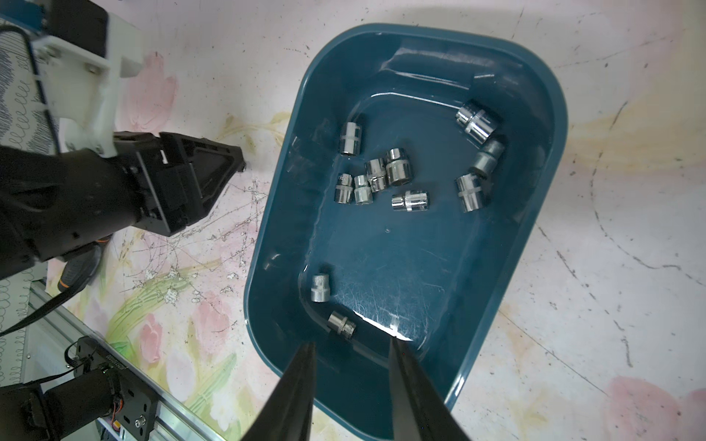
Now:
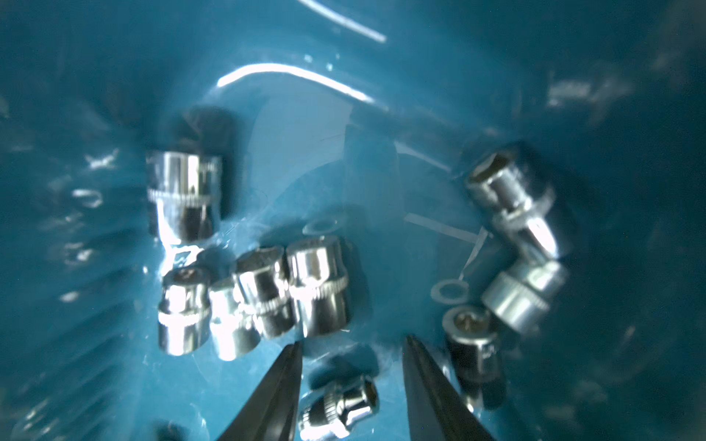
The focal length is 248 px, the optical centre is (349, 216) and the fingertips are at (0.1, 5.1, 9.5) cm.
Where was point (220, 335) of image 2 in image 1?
[361, 190]
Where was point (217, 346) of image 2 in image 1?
[359, 196]
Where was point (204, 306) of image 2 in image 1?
[354, 182]
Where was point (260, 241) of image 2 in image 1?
[375, 156]
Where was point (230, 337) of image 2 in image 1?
[365, 190]
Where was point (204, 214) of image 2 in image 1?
[357, 144]
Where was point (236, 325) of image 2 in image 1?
[367, 185]
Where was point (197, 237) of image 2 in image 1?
[354, 154]
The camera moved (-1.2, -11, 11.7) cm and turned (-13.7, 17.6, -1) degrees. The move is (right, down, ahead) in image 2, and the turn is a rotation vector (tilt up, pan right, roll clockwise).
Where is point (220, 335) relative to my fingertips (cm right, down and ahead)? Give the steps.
Same point in image 1: (361, 190)
Lens distortion: small
With the camera's turn undone = (361, 190) rotated by (13.7, -17.6, 1) degrees = (282, 124)
Parallax in y = 124 - 335 = -211 px
Pixels from centre = 124 - 216 = -92 px
Depth = (focal length · move down - pixels from centre · move ahead) / parallax = (248 · (-11) - (-92) · 11.7) / (-211) = (-2728 - (-1076.4)) / (-211) = -1651.6 / (-211) = 7.8 cm
Right of the camera ≈ -4.1 cm
Down from the camera ≈ 3.5 cm
From the fingertips = (right, down, depth) - fingertips = (-4.1, 3.5, 7.8) - (0.1, 5.1, 9.5) = (-4.2, -1.6, -1.7) cm
Between the fingers? no
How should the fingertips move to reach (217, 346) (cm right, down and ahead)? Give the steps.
Same point in image 1: (359, 196)
Lens distortion: small
With the camera's turn undone = (359, 196) rotated by (13.7, -17.6, 1) degrees = (280, 131)
Parallax in y = 131 - 346 = -215 px
Pixels from centre = 131 - 216 = -85 px
Depth = (focal length · move down - pixels from centre · move ahead) / parallax = (248 · (-11) - (-85) · 11.7) / (-215) = (-2728 - (-994.5)) / (-215) = -1733.5 / (-215) = 8.1 cm
Right of the camera ≈ -4.3 cm
Down from the camera ≈ 4.0 cm
From the fingertips = (right, down, depth) - fingertips = (-4.3, 4.0, 8.1) - (0.1, 5.1, 9.5) = (-4.4, -1.1, -1.4) cm
Between the fingers? maybe
